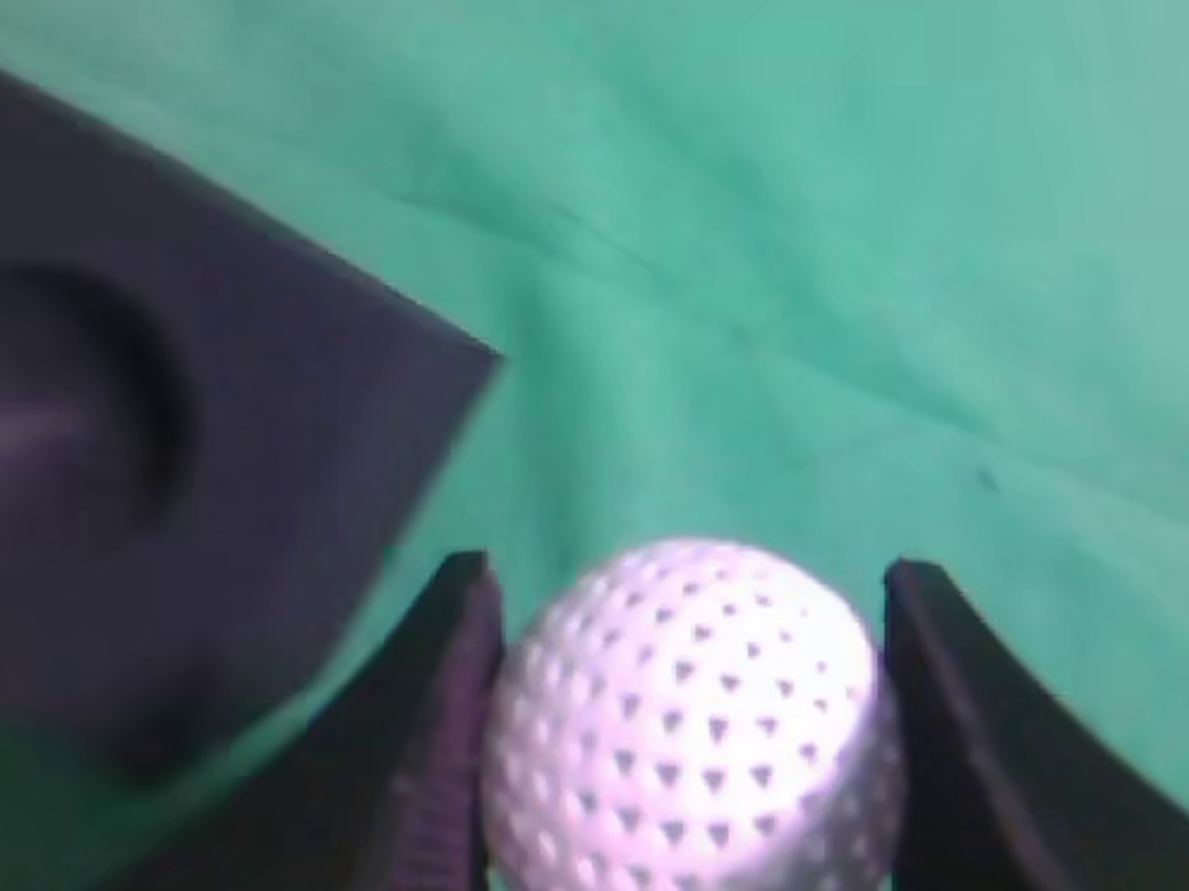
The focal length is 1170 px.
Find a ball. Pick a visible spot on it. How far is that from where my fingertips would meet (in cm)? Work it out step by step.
Where the fingertips would meet: pixel (684, 557), depth ≈ 12.1 cm
Ball: pixel (693, 748), depth ≈ 9.4 cm
Forward = object depth - fingertip depth = 9.4 - 12.1 = -2.7 cm
Right of the fingertips ≈ 0.1 cm
Down from the fingertips ≈ 1.0 cm
Distance = sqrt(forward^2 + right^2 + down^2) = sqrt((-2.7)^2 + 0.1^2 + 1.0^2) = 2.9 cm
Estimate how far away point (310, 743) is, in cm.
8.1
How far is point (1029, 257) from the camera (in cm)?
26.3
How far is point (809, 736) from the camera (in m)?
0.10
